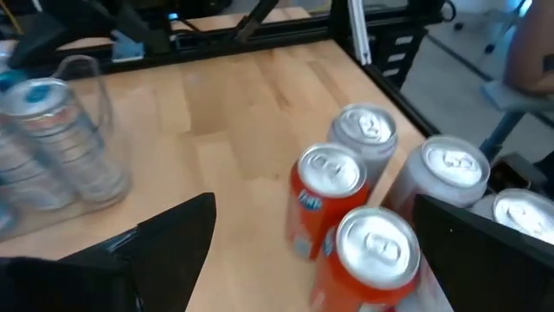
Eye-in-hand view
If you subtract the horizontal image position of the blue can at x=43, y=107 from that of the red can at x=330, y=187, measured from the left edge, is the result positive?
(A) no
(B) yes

(B) yes

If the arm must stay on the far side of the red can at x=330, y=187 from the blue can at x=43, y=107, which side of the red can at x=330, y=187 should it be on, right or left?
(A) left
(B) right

(B) right

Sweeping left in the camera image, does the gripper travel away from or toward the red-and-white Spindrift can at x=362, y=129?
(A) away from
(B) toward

(A) away from

